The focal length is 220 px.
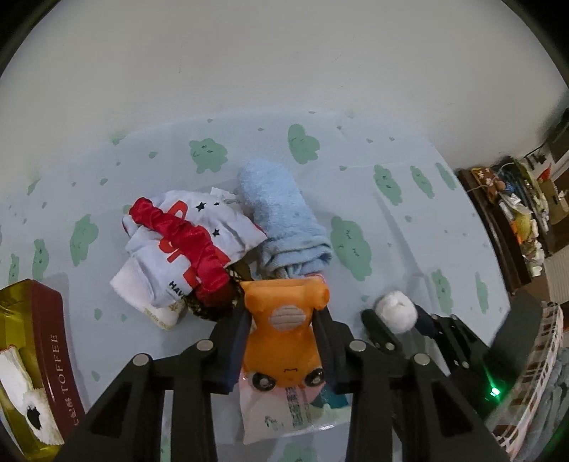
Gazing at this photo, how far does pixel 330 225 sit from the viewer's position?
22.7cm

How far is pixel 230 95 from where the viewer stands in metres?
0.23

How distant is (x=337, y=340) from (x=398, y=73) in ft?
1.28

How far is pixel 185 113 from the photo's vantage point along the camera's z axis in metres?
0.24

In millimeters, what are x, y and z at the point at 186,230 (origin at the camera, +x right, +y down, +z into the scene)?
(-63, -9, 135)

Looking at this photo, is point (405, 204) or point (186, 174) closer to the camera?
point (186, 174)

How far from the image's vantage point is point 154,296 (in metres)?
0.11

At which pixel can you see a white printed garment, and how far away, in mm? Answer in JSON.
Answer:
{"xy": [178, 249], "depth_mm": 128}

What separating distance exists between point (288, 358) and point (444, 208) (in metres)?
0.34

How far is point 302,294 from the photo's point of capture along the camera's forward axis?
0.355ft

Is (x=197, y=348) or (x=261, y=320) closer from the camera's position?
(x=197, y=348)

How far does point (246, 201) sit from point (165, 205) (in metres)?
0.07

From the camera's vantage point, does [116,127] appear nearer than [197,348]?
No

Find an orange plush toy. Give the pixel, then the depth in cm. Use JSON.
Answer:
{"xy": [285, 338], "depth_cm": 10.8}

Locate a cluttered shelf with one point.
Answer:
(526,220)

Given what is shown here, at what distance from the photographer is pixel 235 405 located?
5.66 inches

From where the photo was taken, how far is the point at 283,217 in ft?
0.56

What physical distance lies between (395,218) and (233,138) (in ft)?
0.76

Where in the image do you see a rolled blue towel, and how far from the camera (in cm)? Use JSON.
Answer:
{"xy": [285, 220], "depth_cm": 17.0}

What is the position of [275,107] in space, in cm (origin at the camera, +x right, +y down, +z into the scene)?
(-0.9, -19.7, 27.1)

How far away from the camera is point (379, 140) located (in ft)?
1.03
